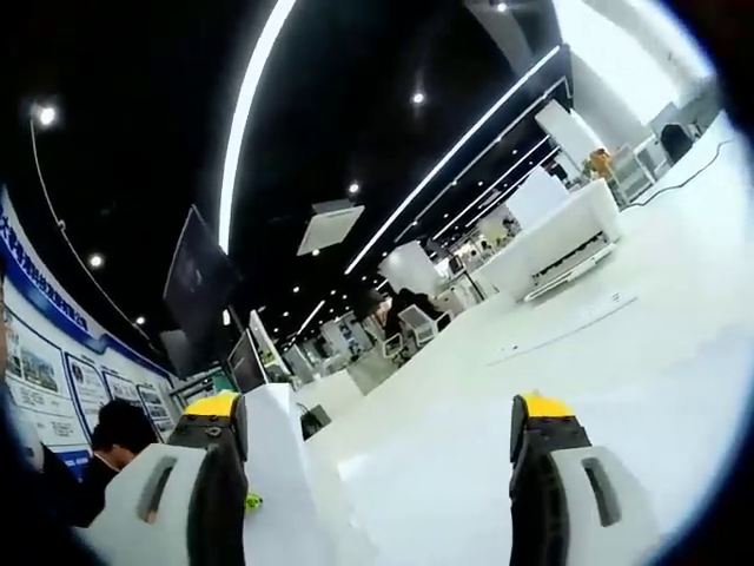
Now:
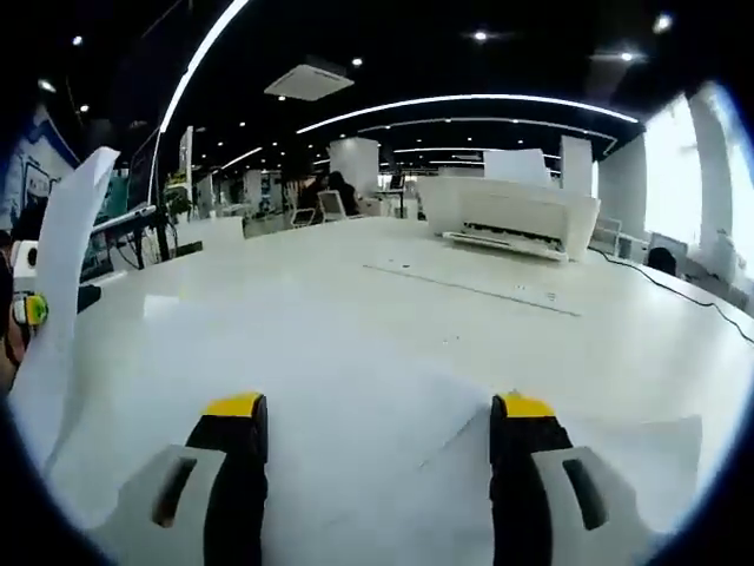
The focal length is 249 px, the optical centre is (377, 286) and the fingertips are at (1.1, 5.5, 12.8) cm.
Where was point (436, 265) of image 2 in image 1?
[534, 330]
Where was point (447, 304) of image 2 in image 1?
[555, 359]
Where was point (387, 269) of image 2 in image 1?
[504, 358]
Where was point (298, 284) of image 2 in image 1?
[448, 406]
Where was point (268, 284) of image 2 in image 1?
[425, 417]
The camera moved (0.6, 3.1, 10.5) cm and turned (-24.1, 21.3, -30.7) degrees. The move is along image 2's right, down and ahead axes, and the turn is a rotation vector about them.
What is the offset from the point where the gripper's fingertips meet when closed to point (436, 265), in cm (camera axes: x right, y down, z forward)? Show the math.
Match in image 1: (534, 330)
Lens distortion: too large to triangulate
Depth ≈ 36.3 cm
Right of the camera = (x - centre x) * depth / focal length = (436 - 377) * 36.3 / 249 = 8.6 cm
Down from the camera = (y - centre y) * depth / focal length = (265 - 286) * 36.3 / 249 = -3.1 cm
Offset = (right, down, depth) - fingertips = (8.6, -3.1, 36.3) - (1.1, 5.5, 12.8) = (7.5, -8.6, 23.5) cm
Between the fingers? no
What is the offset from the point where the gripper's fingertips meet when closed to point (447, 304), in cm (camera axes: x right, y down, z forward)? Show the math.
Match in image 1: (555, 359)
Lens distortion: too large to triangulate
Depth ≈ 23.6 cm
Right of the camera ≈ 6.8 cm
Down from the camera ≈ 1.8 cm
Offset = (right, down, depth) - fingertips = (6.8, 1.8, 23.6) - (1.1, 5.5, 12.8) = (5.7, -3.7, 10.8) cm
Between the fingers? no
